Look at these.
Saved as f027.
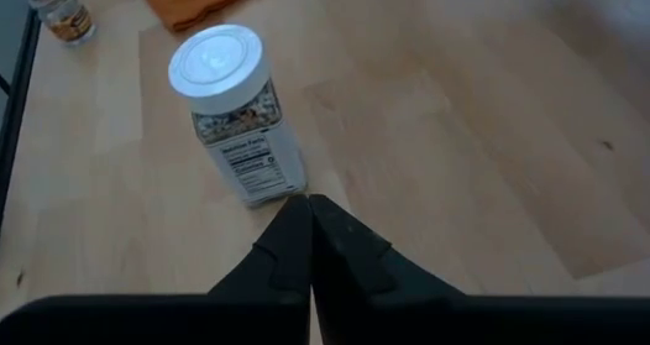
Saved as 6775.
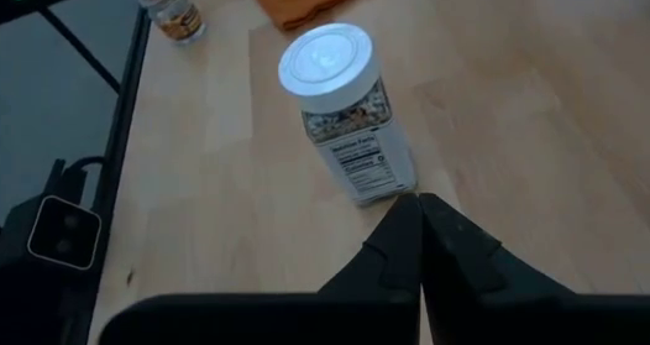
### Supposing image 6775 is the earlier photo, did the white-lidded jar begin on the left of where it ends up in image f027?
no

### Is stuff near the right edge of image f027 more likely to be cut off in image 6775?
yes

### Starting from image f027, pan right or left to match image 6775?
left

